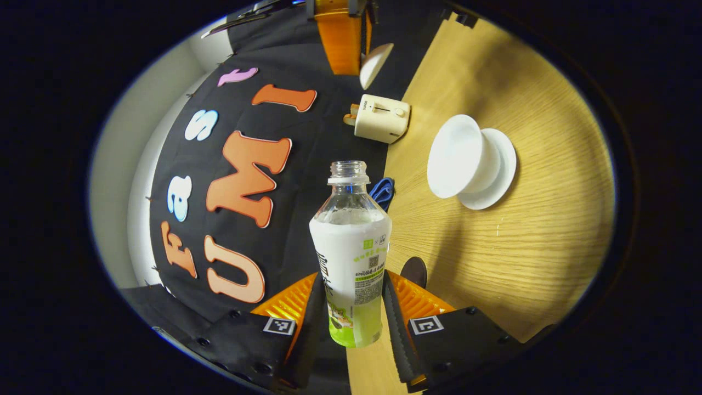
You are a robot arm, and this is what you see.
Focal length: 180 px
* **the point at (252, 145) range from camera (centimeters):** 60
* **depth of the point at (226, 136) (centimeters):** 59
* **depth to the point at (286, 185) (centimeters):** 61
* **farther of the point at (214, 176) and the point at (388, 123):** point at (214, 176)
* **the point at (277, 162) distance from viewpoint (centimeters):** 61
